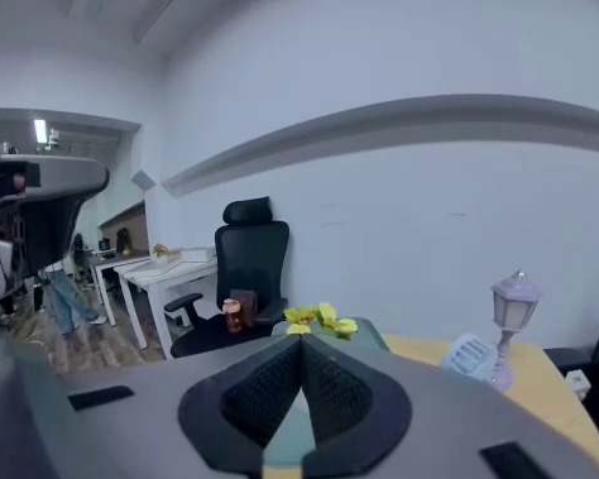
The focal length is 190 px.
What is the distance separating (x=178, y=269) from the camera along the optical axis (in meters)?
1.108

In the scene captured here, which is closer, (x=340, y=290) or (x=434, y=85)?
(x=434, y=85)

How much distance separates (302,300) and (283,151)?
0.963 m

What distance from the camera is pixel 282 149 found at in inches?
44.99

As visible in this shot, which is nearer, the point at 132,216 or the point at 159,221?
the point at 159,221

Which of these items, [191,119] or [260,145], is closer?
[260,145]

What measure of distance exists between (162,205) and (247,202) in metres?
1.190

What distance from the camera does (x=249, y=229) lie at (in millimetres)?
1204

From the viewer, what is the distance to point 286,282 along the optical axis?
1.238 m

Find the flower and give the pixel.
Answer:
(322, 319)

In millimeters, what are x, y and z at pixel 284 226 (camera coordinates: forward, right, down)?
(1132, -87, -76)

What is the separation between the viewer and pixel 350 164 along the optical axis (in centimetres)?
96.0

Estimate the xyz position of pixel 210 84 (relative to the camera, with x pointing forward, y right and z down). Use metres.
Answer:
(1.196, -0.716, -1.251)

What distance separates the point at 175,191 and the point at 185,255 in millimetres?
933

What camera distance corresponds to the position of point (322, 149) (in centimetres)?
102.0

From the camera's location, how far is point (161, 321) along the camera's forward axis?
94.1 centimetres

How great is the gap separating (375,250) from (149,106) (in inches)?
101.95

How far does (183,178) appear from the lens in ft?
5.294
